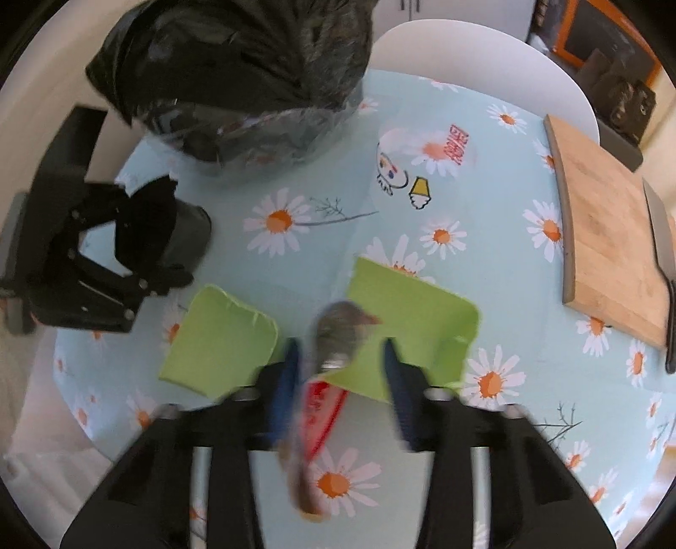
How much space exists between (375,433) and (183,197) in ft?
0.928

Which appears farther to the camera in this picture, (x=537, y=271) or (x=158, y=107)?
(x=537, y=271)

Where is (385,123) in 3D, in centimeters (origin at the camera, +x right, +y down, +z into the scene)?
(4.9, -15.9, 22.5)

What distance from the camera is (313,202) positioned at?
8.14 inches

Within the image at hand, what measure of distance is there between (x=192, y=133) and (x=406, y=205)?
173 mm

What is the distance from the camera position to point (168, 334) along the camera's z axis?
0.628 ft

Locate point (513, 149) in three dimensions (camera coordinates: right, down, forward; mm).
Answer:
(187, -139, 201)

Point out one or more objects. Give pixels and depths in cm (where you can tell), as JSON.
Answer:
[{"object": "cutting board", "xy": [609, 245]}, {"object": "clear cup", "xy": [422, 165]}, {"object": "black bag", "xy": [237, 55]}, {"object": "wrapper", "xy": [320, 405], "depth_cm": 16.2}]

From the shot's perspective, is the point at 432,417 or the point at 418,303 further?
the point at 418,303

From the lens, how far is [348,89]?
0.498 ft

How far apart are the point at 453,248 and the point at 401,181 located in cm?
6.9

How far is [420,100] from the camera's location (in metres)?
0.232

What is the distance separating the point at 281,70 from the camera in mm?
105

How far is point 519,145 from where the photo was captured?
0.202 metres

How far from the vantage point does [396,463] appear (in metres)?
0.144

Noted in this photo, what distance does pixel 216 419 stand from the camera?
0.064m

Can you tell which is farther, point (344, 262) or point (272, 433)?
point (344, 262)

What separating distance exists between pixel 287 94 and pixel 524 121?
0.288 meters
